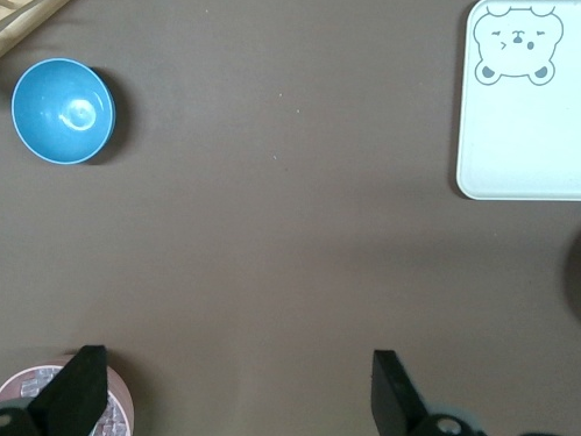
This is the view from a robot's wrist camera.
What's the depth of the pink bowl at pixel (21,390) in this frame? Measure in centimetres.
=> About 63.1 cm.
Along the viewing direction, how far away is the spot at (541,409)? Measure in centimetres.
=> Looks like 69.9 cm.
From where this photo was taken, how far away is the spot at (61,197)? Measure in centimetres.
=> 63.6 cm or so.
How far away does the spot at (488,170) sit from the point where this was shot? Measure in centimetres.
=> 62.9 cm, roughly.
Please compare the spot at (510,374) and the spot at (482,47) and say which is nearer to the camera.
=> The spot at (482,47), it seems.
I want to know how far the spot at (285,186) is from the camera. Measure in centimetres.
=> Close to 63.5 cm.
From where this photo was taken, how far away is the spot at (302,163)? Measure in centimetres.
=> The camera is 62.9 cm from the spot at (302,163).
